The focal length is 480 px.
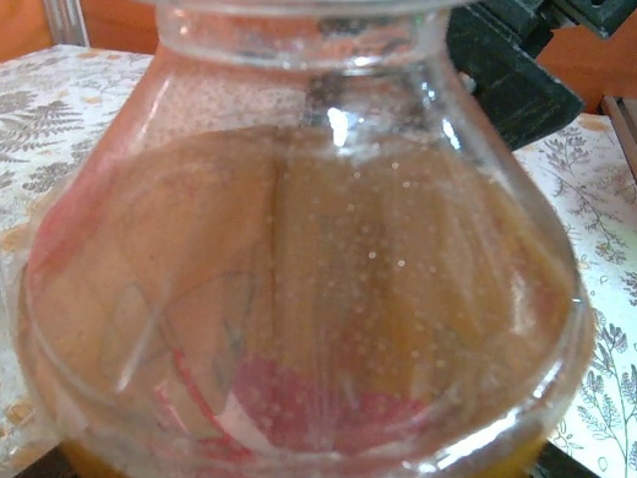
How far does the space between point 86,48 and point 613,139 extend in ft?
2.146

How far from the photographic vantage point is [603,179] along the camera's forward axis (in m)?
0.388

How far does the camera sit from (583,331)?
24.7 centimetres

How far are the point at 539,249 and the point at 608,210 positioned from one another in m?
0.085

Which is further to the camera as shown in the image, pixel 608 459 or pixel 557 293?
pixel 557 293

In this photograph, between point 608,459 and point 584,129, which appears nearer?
point 608,459

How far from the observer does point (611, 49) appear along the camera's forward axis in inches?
20.60

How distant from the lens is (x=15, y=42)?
64.8cm

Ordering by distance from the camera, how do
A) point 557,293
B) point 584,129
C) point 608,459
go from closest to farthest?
point 608,459 < point 557,293 < point 584,129

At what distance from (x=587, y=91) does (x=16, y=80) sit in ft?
2.128

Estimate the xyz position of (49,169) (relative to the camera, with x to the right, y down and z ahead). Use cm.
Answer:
(-20.9, -5.4, 36.1)

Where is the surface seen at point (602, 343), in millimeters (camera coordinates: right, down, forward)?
(140, 52, 241)

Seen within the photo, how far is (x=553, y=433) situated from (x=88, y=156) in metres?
0.356

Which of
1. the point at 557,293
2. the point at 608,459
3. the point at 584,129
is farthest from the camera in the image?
the point at 584,129

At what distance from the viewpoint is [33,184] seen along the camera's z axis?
34.3cm

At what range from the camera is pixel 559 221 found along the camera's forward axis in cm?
33.7

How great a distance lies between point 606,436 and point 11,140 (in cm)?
46.9

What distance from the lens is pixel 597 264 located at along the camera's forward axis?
0.294 meters

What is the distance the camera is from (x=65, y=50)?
64.0cm

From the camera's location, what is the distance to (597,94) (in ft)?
1.808

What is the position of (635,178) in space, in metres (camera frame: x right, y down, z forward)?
(0.254, -0.048, 0.395)

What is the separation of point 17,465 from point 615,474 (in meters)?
0.226
